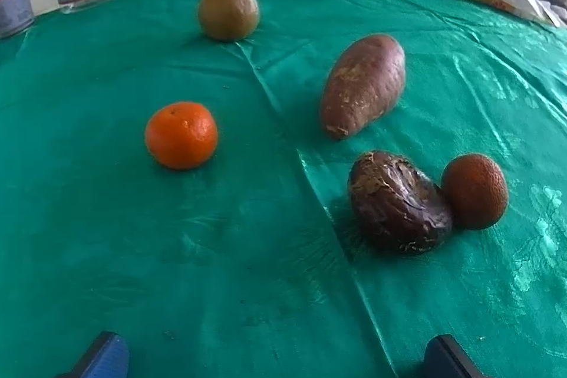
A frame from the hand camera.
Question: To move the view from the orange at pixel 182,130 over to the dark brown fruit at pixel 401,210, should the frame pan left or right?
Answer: Right.

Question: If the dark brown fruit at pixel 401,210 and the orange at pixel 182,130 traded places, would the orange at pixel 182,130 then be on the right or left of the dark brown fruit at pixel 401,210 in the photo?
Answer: Right.

